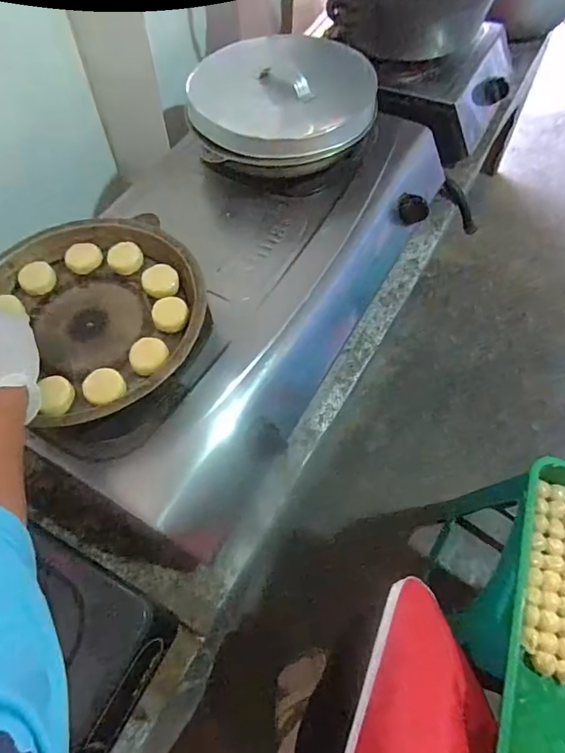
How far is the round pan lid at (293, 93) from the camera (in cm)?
64.5
